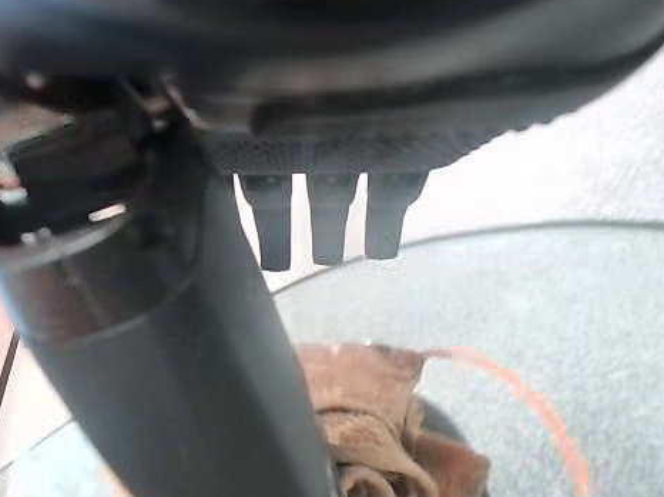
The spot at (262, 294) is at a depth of 7 cm.
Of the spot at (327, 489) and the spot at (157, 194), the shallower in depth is the spot at (157, 194).
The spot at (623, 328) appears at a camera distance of 49 cm.
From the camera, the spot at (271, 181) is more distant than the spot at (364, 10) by 5 cm.
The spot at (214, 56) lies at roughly 5 cm from the camera.
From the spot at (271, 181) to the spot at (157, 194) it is 5 cm.
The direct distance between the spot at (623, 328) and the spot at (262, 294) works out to 54 cm.
